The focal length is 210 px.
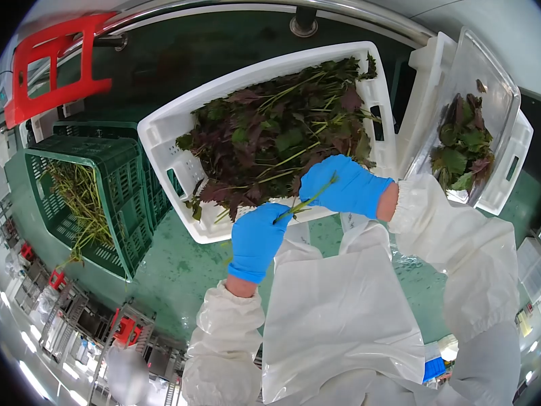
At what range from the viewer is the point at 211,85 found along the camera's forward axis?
1.261 ft

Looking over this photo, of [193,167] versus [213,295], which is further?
[193,167]

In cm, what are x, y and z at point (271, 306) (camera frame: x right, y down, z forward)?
(0.0, 27.7, 51.3)

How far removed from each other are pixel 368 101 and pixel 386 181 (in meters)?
0.244

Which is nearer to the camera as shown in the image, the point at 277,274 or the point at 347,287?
the point at 347,287

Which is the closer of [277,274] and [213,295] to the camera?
[213,295]

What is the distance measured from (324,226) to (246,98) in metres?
0.745

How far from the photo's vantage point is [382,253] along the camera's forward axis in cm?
51.4

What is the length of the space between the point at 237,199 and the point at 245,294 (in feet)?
1.217

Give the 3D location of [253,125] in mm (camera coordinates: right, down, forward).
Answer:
(-45, -202, 516)

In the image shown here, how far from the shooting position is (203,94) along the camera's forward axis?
1.396 feet

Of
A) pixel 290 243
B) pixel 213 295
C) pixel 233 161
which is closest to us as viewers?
pixel 213 295

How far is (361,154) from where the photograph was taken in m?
0.366

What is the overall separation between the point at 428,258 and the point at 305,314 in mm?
323

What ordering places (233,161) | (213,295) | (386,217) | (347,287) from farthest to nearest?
1. (233,161)
2. (347,287)
3. (213,295)
4. (386,217)

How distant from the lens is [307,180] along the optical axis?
0.314m

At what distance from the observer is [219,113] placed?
0.595 meters

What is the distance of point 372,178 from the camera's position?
26.2 cm

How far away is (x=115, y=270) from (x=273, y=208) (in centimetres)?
67.8

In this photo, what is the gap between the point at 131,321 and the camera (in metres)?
1.915

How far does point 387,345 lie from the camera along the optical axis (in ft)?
1.021

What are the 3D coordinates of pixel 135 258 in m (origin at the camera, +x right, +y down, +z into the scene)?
(-0.437, 0.178, 0.552)

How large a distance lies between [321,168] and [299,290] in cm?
34.6
